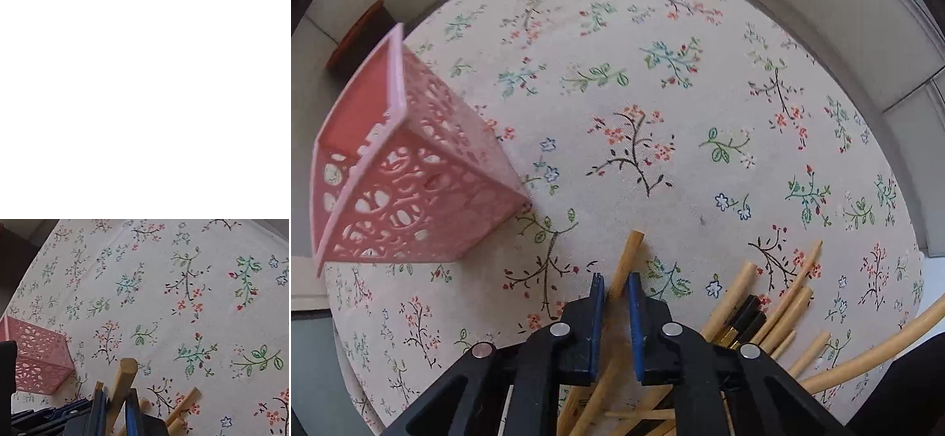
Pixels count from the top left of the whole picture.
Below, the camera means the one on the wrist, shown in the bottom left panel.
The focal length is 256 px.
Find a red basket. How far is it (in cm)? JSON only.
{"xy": [41, 357], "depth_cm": 31.3}
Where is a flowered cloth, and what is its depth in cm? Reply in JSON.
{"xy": [243, 310], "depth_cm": 20.2}
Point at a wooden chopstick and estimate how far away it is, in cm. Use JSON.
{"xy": [122, 378], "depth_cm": 11.0}
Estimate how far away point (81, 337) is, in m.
0.352
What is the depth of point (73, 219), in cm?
45.2
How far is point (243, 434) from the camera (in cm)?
17.4
